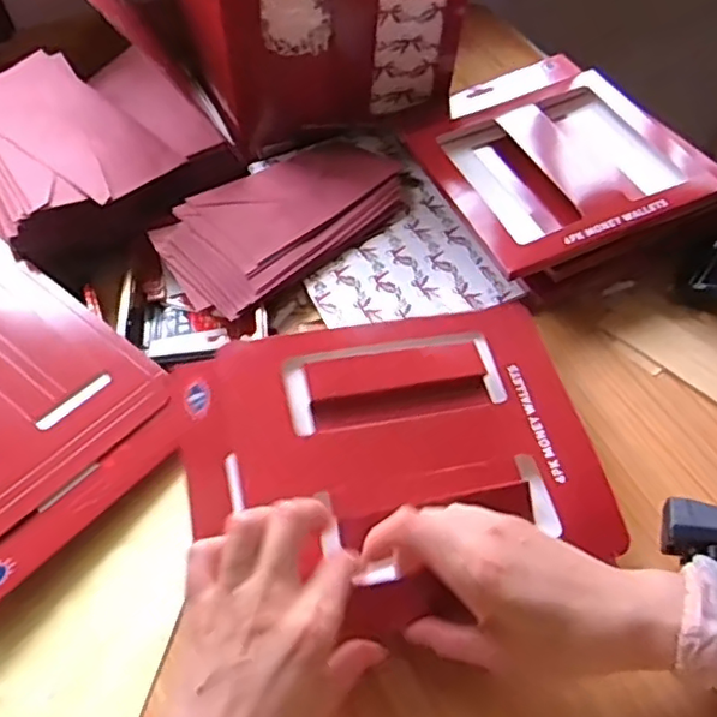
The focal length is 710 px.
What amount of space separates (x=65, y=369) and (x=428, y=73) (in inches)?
16.10

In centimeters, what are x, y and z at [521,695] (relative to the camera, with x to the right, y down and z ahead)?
(9.1, 18.9, 39.3)

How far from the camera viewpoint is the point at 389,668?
408 mm

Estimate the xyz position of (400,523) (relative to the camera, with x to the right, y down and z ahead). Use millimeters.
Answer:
(22, 84, 361)

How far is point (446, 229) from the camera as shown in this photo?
61.1 centimetres

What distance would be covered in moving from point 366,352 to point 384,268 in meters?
0.127

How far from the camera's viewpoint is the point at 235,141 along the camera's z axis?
0.680 meters

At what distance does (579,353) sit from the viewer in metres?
0.541

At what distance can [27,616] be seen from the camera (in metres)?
0.451

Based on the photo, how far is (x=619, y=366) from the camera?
532 mm

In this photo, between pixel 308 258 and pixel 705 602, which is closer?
pixel 705 602

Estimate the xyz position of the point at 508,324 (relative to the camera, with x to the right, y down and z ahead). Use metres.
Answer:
(0.109, -0.024, 0.509)

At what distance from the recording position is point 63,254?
56.6 cm

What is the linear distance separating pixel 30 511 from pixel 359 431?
0.213m

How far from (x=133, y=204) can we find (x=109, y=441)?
0.200 m

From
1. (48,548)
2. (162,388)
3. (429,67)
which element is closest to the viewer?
(48,548)

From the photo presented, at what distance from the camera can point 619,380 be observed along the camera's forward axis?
52.6 cm

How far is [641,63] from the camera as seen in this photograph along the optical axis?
57.08 inches

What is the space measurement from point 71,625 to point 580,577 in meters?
0.311

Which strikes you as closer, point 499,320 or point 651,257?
point 499,320

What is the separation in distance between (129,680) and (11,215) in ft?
1.151

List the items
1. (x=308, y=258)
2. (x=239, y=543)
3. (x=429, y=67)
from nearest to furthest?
(x=239, y=543) < (x=308, y=258) < (x=429, y=67)

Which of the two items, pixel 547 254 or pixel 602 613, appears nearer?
pixel 602 613
